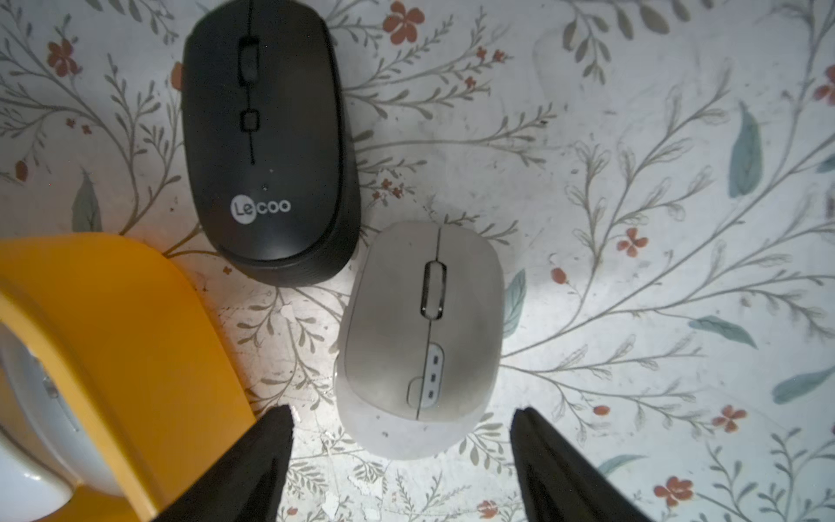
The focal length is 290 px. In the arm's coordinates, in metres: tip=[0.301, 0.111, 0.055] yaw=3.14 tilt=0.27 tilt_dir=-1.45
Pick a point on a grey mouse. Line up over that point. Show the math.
Grey mouse: pixel (422, 333)
Going straight down, the gripper lands at: (408, 396)
Offset right in the image ≈ 0.004 m
Offset up in the image ≈ 0.021 m
Image right, in the arm's axes = (cos(yaw), sin(yaw)) = (cos(3.14), sin(3.14)) = (-1.000, 0.002)
Image up, in the arm's axes = (-sin(yaw), cos(yaw)) = (-0.002, -1.000)
Move = offset right × image right + offset up × image up = 0.004 × (-1.000, 0.002) + 0.021 × (-0.002, -1.000) = (-0.004, -0.021) m
Target = tip + move = (0.301, 0.111) + (-0.004, -0.021) = (0.297, 0.090) m
Length of the move = √((-0.004)² + (-0.021)²) = 0.021 m
Lined up to begin with (within 0.02 m)? 0.021 ≥ 0.02, so no
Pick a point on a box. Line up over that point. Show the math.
Box: pixel (114, 316)
Going straight down, the gripper lands at: (408, 396)
Offset right in the image ≈ -0.096 m
Offset up in the image ≈ 0.031 m
Image right, in the arm's axes = (cos(yaw), sin(yaw)) = (cos(3.14), sin(3.14)) = (-1.000, 0.002)
Image up, in the arm's axes = (-sin(yaw), cos(yaw)) = (-0.002, -1.000)
Move = offset right × image right + offset up × image up = -0.096 × (-1.000, 0.002) + 0.031 × (-0.002, -1.000) = (0.096, -0.031) m
Target = tip + move = (0.301, 0.111) + (0.096, -0.031) = (0.397, 0.080) m
Length of the move = √(0.096² + (-0.031)²) = 0.101 m
Lined up to begin with (within 0.02 m)? 0.101 ≥ 0.02, so no
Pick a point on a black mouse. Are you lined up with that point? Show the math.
Black mouse: pixel (266, 135)
Going straight down, the gripper lands at: (408, 396)
Offset right in the image ≈ -0.052 m
Offset up in the image ≈ 0.087 m
Image right, in the arm's axes = (cos(yaw), sin(yaw)) = (cos(3.14), sin(3.14)) = (-1.000, 0.002)
Image up, in the arm's axes = (-sin(yaw), cos(yaw)) = (-0.002, -1.000)
Move = offset right × image right + offset up × image up = -0.052 × (-1.000, 0.002) + 0.087 × (-0.002, -1.000) = (0.052, -0.087) m
Target = tip + move = (0.301, 0.111) + (0.052, -0.087) = (0.353, 0.024) m
Length of the move = √(0.052² + (-0.087)²) = 0.101 m
Lined up (within 0.02 m)? 0.101 ≥ 0.02, so no
